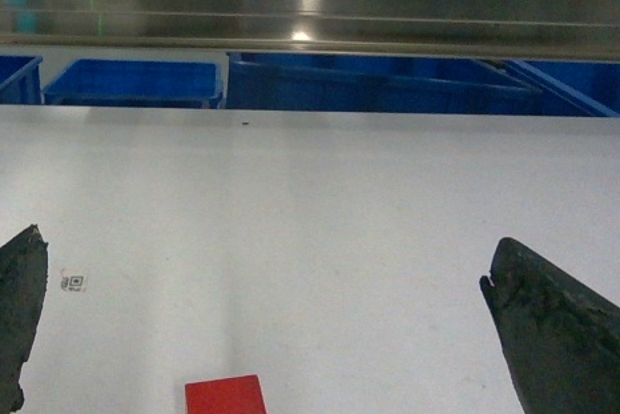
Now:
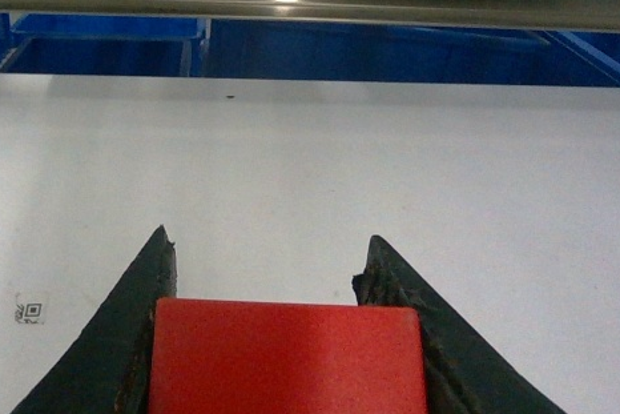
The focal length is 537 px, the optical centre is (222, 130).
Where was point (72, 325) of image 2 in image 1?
[110, 292]
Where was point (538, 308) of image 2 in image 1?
hidden
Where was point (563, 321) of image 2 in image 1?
hidden
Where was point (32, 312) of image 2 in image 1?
[75, 282]
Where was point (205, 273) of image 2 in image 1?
[225, 257]
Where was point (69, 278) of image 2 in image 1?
[107, 258]
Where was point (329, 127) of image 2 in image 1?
[333, 147]
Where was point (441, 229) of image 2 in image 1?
[432, 226]
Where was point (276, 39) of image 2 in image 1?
[287, 88]
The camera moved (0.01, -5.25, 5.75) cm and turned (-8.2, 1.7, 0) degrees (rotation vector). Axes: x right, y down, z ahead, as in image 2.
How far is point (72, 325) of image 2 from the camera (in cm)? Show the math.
Match in image 1: (110, 292)
Lens distortion: small
Corrected for the turn = (110, 292) rotated by (8.2, -1.7, 0) degrees = (97, 212)
Shift in y = 212 − 325 = -113 px
Pixels from centre = 212 − 130 = 82 px
Depth = (focal length × move down − pixels from centre × move ahead) ÷ shift = (537 × (-5.25) − 82 × 5.75) ÷ (-113) = (-2819.25 − 471.5) ÷ (-113) = -3290.75 ÷ (-113) = 29.1 cm
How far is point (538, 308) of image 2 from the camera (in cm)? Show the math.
Match in image 1: hidden, so can't triangulate
Depth by eye ≈ 31.7 cm
